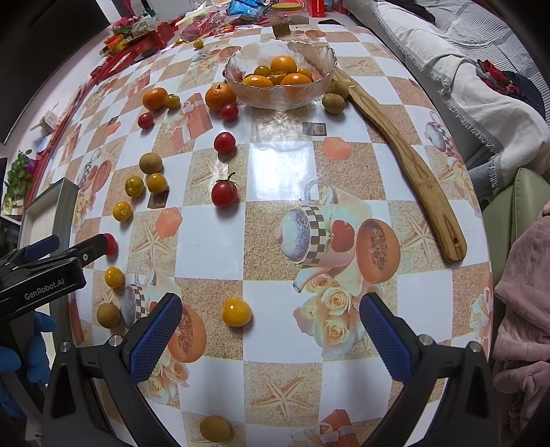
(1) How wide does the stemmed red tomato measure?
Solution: I'd say 2.3 cm.
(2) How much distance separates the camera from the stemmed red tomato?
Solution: I'd estimate 16.8 cm.
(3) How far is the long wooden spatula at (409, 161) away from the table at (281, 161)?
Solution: Close to 12.7 cm.
